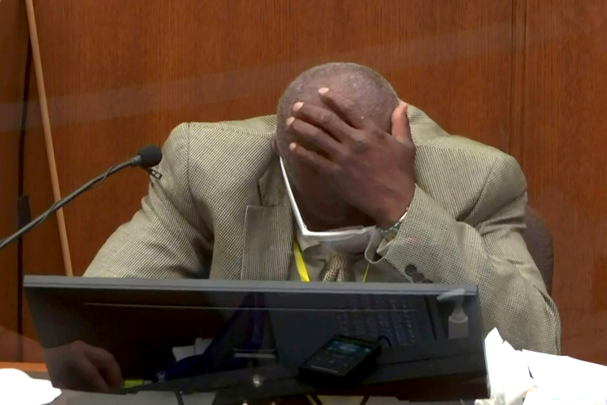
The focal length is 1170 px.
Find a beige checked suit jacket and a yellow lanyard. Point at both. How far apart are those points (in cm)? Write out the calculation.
Beige checked suit jacket: at (259, 223), depth ≈ 170.4 cm
Yellow lanyard: at (303, 269), depth ≈ 168.5 cm
Offset across the image ≈ 9.2 cm
Depth offset = 170.4 − 168.5 = 1.9 cm
Straight-line distance = √(offset across the image² + depth offset²) = √(9.2² + 1.9²) = 9.4 cm
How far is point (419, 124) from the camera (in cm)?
179.9
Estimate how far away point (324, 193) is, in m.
1.587
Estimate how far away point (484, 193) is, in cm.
166.5
